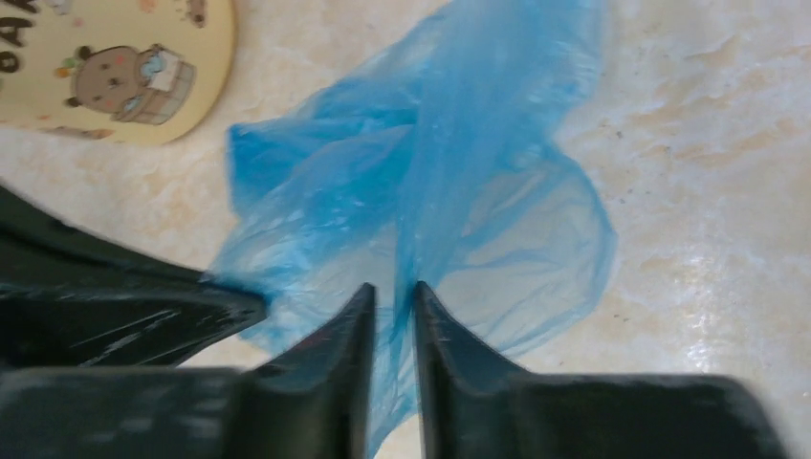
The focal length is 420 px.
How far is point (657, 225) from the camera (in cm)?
25.6
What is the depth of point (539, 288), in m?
0.28
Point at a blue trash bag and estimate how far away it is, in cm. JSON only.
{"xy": [488, 72], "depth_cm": 27.0}
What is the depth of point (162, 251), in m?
0.43
